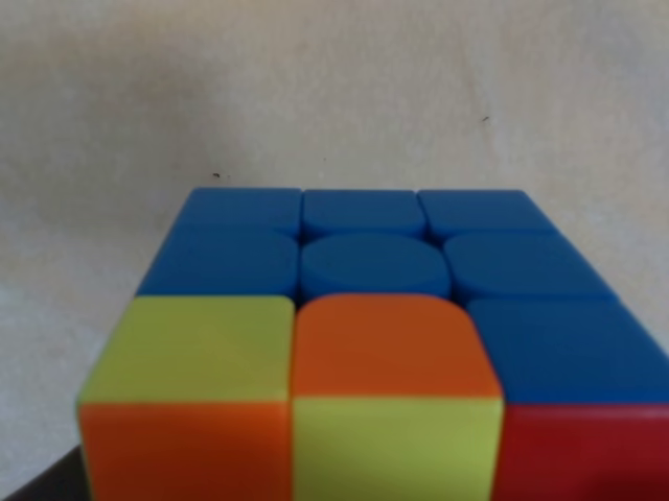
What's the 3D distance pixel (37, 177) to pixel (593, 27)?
Around 6.4 in.
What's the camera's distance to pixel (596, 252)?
Around 8.0 in.
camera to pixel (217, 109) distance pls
Around 7.1 in.
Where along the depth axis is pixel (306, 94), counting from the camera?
Around 7.1 in.
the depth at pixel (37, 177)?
Around 7.3 in.
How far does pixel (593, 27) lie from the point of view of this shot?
Around 7.0 in.
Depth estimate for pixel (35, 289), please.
Around 7.8 in.
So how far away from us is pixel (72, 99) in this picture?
Around 7.1 in.
